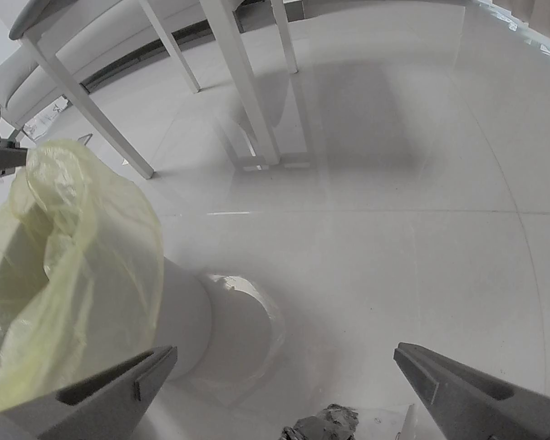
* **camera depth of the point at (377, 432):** 202 mm.
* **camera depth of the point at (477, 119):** 385 mm.
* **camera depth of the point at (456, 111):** 409 mm.
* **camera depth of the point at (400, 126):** 422 mm.
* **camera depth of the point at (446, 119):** 403 mm.
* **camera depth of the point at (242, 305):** 331 mm.
